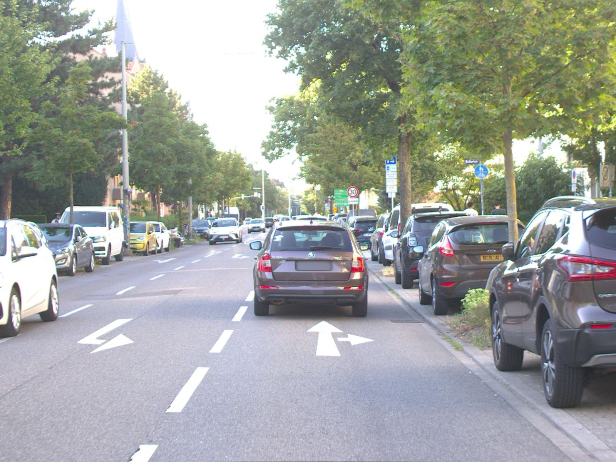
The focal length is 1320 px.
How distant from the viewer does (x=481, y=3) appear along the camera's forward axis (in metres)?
15.4

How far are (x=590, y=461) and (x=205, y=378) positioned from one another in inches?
196

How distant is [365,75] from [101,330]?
16028 mm

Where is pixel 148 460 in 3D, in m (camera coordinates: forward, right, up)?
(8.14, -0.98, -1.41)

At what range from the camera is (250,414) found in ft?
32.9

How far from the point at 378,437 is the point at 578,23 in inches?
375

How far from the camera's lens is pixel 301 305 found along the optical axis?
19.8 metres

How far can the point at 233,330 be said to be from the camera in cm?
1747

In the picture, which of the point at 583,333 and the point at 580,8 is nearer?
the point at 583,333

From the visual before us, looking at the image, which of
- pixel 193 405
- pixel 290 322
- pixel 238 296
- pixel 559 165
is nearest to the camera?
pixel 193 405

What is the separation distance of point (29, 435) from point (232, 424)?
1426 mm

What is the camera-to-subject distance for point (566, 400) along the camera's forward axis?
9.92 meters

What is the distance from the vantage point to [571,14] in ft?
54.3

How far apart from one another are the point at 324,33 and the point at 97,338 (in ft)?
57.3

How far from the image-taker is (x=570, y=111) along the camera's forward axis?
53.6ft

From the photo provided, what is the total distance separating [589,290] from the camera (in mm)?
9470

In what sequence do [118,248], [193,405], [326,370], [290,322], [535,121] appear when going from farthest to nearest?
[118,248], [290,322], [535,121], [326,370], [193,405]

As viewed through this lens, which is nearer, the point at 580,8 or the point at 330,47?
the point at 580,8

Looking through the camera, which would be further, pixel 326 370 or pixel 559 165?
pixel 559 165

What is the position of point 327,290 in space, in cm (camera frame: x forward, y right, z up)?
(1876, 28, -84)

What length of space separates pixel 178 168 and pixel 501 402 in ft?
222

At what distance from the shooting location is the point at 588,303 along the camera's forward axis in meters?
9.52

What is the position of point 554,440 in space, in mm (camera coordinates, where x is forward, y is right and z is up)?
(8861, 1657, -1399)
